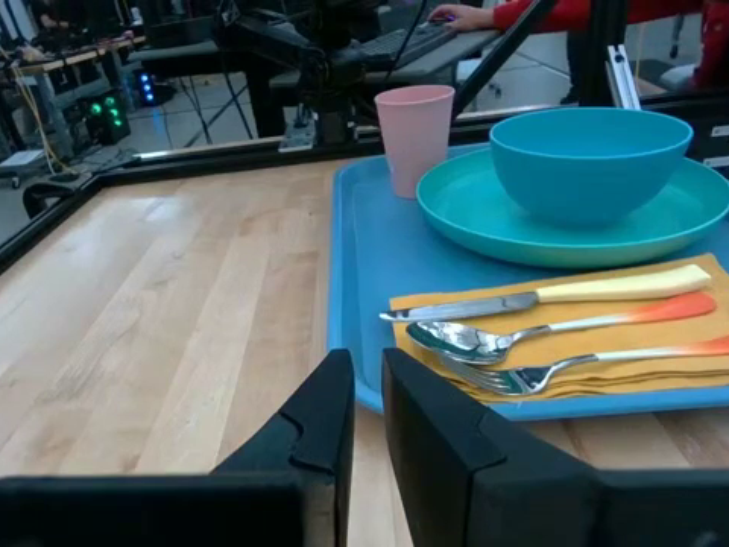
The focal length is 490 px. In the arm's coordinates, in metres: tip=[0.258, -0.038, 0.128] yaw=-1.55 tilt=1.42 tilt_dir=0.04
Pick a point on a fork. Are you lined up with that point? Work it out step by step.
Fork: pixel (679, 351)
Spot straight below the gripper: below the image
Gap right in the image ~ 0.185 m
Gap up in the image ~ 0.137 m
Image right, in the arm's axes = (cos(yaw), sin(yaw)) = (cos(-1.55), sin(-1.55)) = (0.021, -1.000)
Image up, in the arm's axes = (-sin(yaw), cos(yaw)) = (1.000, 0.021)
Move = gap right * image right + gap up * image up = 0.185 * (0.021, -1.000) + 0.137 * (1.000, 0.021) = (0.141, -0.182) m
New position = tip + move = (0.258, -0.038) + (0.141, -0.182) = (0.399, -0.220) m
Length of the move = sqrt(0.141**2 + (-0.182)**2) = 0.230 m
Lined up (within 0.02 m)? 0.230 >= 0.02, so no
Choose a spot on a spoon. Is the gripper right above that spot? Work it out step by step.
Spoon: pixel (539, 328)
Spot straight below the gripper: below the image
Gap right in the image ~ 0.120 m
Gap up in the image ~ 0.172 m
Image right, in the arm's axes = (cos(yaw), sin(yaw)) = (cos(-1.55), sin(-1.55)) = (0.021, -1.000)
Image up, in the arm's axes = (-sin(yaw), cos(yaw)) = (1.000, 0.021)
Move = gap right * image right + gap up * image up = 0.120 * (0.021, -1.000) + 0.172 * (1.000, 0.021) = (0.175, -0.116) m
New position = tip + move = (0.258, -0.038) + (0.175, -0.116) = (0.433, -0.154) m
Length of the move = sqrt(0.175**2 + (-0.116)**2) = 0.210 m
Lined up (within 0.02 m)? 0.210 >= 0.02, so no
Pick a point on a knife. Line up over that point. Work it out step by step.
Knife: pixel (555, 297)
Spot straight below the gripper: below the image
Gap right in the image ~ 0.142 m
Gap up in the image ~ 0.203 m
Image right, in the arm's axes = (cos(yaw), sin(yaw)) = (cos(-1.55), sin(-1.55)) = (0.021, -1.000)
Image up, in the arm's axes = (-sin(yaw), cos(yaw)) = (1.000, 0.021)
Move = gap right * image right + gap up * image up = 0.142 * (0.021, -1.000) + 0.203 * (1.000, 0.021) = (0.206, -0.138) m
New position = tip + move = (0.258, -0.038) + (0.206, -0.138) = (0.464, -0.176) m
Length of the move = sqrt(0.206**2 + (-0.138)**2) = 0.248 m
Lined up before the move (within 0.02 m)? 0.248 >= 0.02, so no
